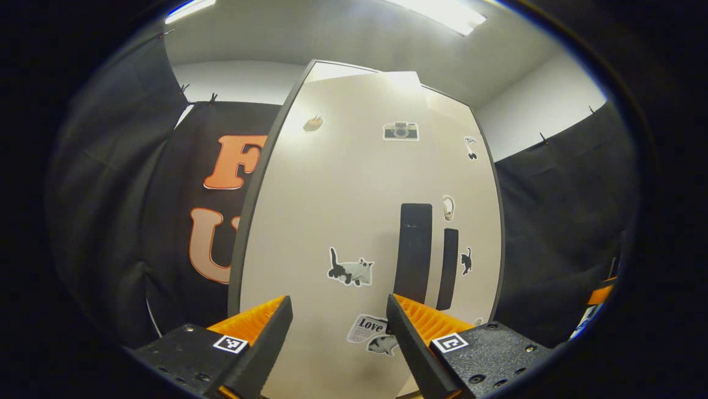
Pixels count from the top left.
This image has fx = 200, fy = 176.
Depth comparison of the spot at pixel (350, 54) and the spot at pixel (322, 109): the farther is the spot at pixel (350, 54).
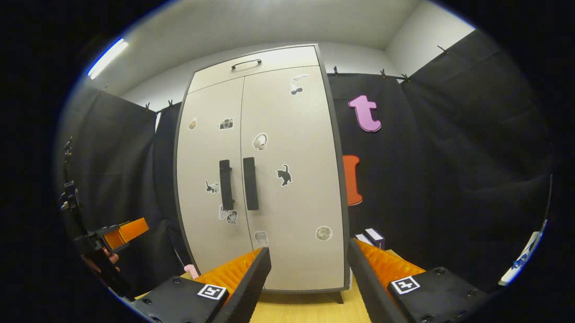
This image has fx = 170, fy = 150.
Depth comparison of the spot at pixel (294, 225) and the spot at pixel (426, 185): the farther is the spot at pixel (426, 185).
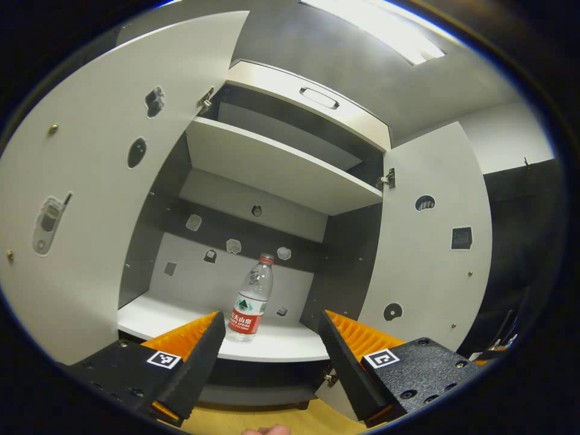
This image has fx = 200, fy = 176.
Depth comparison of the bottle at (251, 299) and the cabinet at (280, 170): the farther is the cabinet.
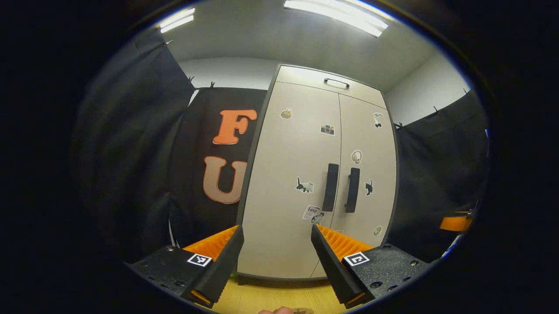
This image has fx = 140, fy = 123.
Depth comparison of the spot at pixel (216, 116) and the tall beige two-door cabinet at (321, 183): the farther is the spot at pixel (216, 116).
